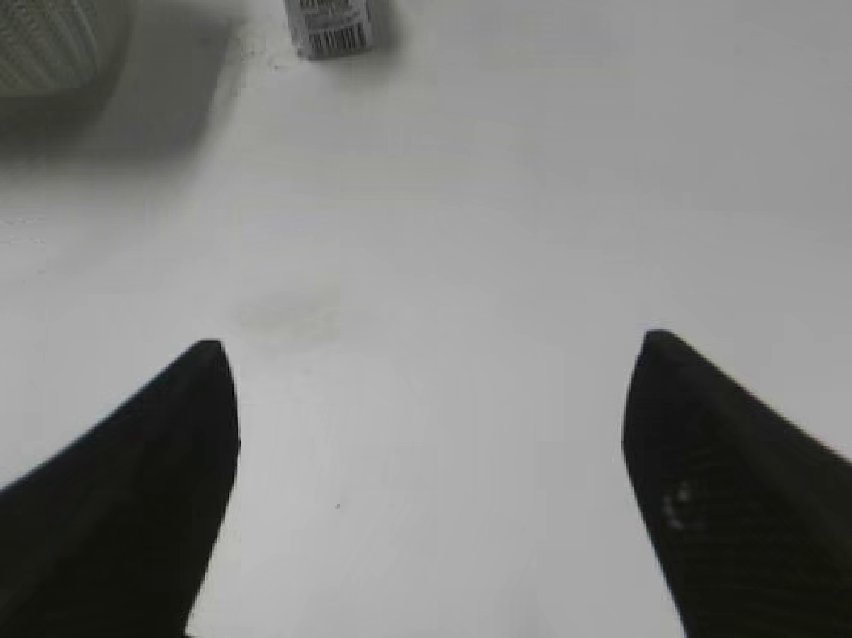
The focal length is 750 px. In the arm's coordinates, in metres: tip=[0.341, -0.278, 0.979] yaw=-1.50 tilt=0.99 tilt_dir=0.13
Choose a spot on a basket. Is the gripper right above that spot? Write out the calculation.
Basket: pixel (36, 29)
Where the gripper would land: (471, 589)
Gap right in the image ≈ -0.186 m
Gap up in the image ≈ 0.224 m
Image right, in the arm's axes = (cos(yaw), sin(yaw)) = (cos(-1.50), sin(-1.50)) = (0.071, -0.997)
Image up, in the arm's axes = (-sin(yaw), cos(yaw)) = (0.997, 0.071)
Move = gap right × image right + gap up × image up = -0.186 × (0.071, -0.997) + 0.224 × (0.997, 0.071) = (0.210, 0.201) m
New position = tip + move = (0.341, -0.278) + (0.210, 0.201) = (0.551, -0.077) m
Length of the move = √(0.210² + 0.201²) = 0.291 m
Lined up (within 0.02 m)? 0.291 ≥ 0.02, so no
